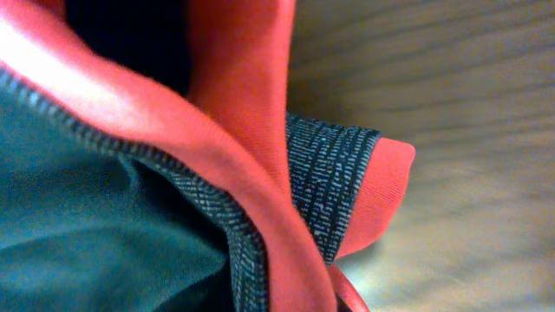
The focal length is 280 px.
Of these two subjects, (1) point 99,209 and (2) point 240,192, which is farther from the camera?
(1) point 99,209

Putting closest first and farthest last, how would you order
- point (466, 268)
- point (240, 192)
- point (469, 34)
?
point (240, 192) → point (469, 34) → point (466, 268)

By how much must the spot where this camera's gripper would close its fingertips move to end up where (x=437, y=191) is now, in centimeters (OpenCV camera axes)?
(5.9, -2.2, 0.7)

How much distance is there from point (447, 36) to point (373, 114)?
0.032m

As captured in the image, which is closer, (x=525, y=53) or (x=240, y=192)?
(x=240, y=192)

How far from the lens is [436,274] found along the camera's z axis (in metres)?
0.113

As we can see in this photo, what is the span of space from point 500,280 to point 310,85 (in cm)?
10.8

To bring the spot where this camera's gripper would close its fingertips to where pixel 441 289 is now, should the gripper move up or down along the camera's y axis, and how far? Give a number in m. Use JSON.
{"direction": "down", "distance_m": 0.020}

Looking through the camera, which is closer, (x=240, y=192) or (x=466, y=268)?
(x=240, y=192)

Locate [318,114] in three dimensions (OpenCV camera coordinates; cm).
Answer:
(1.5, -1.4, 9.8)

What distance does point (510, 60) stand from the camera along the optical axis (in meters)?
0.087

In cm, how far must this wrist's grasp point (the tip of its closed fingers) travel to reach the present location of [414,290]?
6.6

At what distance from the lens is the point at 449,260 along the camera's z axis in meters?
0.110

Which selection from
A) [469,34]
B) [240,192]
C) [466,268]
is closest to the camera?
[240,192]

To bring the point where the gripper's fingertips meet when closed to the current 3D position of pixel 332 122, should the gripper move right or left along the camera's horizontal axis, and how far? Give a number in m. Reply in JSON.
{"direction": "right", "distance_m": 0.020}

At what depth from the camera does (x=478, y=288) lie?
11.3cm

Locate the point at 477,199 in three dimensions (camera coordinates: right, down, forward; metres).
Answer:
(0.074, 0.016, 0.101)

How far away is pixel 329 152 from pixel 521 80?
0.065 metres

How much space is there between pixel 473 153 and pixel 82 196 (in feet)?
0.461

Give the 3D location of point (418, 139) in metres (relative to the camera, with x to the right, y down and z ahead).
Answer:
(0.050, -0.005, 0.097)

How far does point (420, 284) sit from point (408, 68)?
8.6 centimetres

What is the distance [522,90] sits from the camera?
89 mm

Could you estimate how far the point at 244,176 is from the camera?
0.062m

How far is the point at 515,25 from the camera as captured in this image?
84 millimetres

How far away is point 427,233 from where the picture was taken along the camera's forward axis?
0.107 m

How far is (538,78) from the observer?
87 millimetres

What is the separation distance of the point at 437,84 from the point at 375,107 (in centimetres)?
2.0
